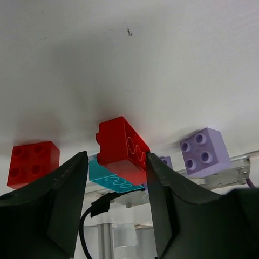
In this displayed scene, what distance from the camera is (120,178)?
195 mm

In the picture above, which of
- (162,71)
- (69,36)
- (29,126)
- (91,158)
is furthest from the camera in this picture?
(91,158)

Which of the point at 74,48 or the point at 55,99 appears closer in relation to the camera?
the point at 74,48

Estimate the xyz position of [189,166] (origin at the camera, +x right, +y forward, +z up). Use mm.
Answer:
(51, 180, -31)

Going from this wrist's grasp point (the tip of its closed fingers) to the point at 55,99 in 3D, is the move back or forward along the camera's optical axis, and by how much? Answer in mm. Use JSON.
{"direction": "back", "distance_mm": 28}

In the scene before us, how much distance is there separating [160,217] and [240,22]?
0.090m

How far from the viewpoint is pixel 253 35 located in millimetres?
98

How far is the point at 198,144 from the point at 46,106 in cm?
12.2

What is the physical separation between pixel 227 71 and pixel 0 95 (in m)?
0.126

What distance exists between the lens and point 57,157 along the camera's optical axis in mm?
170

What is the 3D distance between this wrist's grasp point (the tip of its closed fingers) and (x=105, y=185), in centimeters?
6.9

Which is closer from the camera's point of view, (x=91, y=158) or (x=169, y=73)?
(x=169, y=73)

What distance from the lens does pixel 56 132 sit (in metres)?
0.154

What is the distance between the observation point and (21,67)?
98 millimetres

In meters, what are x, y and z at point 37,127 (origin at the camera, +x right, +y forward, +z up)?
(-0.064, 0.144, 0.001)

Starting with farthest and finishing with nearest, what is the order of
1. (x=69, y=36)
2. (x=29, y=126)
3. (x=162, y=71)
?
1. (x=29, y=126)
2. (x=162, y=71)
3. (x=69, y=36)

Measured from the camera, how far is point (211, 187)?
0.272 meters

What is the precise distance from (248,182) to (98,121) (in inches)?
9.15

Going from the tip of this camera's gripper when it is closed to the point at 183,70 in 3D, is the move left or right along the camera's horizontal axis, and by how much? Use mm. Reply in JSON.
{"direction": "right", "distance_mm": 38}

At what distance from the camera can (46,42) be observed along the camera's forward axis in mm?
88

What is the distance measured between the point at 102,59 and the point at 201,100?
2.90 inches

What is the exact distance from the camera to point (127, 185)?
0.219 m

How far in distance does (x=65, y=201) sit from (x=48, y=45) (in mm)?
69

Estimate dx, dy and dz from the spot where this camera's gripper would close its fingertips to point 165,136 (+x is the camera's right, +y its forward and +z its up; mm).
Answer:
(40, 32, 12)

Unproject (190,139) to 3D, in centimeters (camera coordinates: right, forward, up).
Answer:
(5.3, 18.5, -0.9)

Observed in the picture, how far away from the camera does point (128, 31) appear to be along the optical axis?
89 millimetres
